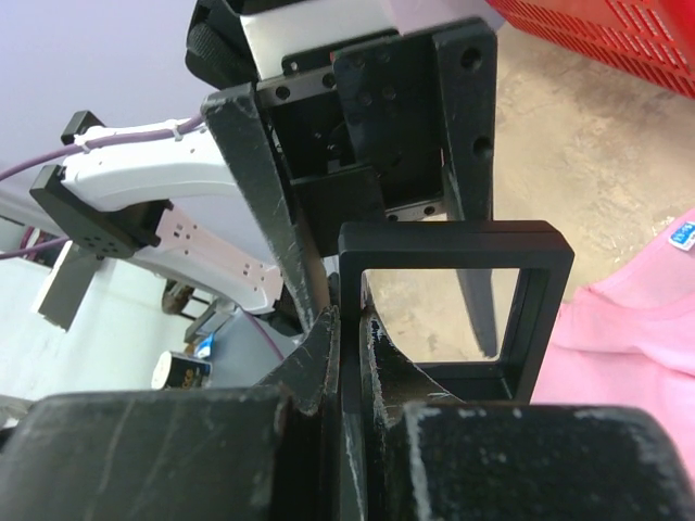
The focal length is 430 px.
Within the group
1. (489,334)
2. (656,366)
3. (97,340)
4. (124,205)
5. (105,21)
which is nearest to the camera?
(489,334)

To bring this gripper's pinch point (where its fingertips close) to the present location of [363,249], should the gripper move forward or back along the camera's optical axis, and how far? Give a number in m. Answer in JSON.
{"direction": "back", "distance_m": 0.027}

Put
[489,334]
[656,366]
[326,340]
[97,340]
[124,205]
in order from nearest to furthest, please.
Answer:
[326,340], [489,334], [656,366], [124,205], [97,340]

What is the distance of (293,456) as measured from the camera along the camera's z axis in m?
0.045

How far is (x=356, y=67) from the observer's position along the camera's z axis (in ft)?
0.539

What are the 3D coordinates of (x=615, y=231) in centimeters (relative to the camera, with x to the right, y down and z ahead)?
(25.5, -3.5, 41.6)

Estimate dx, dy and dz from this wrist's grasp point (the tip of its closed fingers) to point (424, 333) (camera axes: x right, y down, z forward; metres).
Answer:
(0.090, 0.070, 0.412)

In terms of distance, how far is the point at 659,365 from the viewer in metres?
0.339

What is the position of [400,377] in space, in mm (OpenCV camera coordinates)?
(9, 22, 85)

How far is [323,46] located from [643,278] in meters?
0.356

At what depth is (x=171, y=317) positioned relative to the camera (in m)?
2.738

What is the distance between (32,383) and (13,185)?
6.509ft

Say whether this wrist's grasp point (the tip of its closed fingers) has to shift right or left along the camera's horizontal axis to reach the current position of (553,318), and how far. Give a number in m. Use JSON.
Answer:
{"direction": "right", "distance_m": 0.066}

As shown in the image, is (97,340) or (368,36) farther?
(97,340)

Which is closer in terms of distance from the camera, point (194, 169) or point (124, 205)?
point (194, 169)

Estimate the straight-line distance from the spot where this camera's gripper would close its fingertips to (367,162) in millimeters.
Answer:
80

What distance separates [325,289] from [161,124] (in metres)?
0.241

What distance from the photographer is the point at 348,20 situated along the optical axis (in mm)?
163

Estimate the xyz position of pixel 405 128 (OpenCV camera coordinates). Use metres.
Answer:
(0.021, -0.060, 0.184)

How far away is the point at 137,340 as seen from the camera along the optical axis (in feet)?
8.345

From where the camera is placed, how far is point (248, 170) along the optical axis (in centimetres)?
17.0

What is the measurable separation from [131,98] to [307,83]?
2.069 feet

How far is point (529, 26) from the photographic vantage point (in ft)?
1.893

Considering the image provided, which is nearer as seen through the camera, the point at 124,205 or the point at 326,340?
the point at 326,340

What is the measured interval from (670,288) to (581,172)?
16.8 centimetres

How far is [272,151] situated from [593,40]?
438mm

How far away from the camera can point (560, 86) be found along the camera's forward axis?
0.542 m
